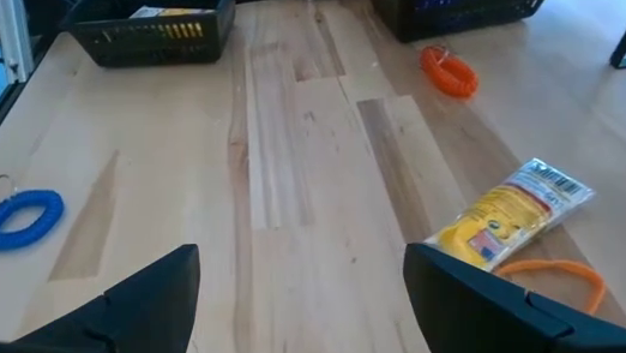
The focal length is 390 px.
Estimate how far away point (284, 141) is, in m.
0.29
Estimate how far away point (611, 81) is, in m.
0.29
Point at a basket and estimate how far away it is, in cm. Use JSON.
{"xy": [125, 41], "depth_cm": 36.2}
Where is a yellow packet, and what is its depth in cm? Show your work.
Location: (524, 207)
Endpoints: (490, 191), (528, 241)
Apparent span = √((528 - 490)² + (241 - 191)²) = 63 px
Real span ≈ 3.1 cm
Depth = focal length × real span / apparent span = 390 × 3.1 / 63 = 19.2 cm
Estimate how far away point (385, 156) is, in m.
0.27
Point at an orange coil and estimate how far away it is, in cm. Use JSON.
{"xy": [452, 76], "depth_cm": 31.0}
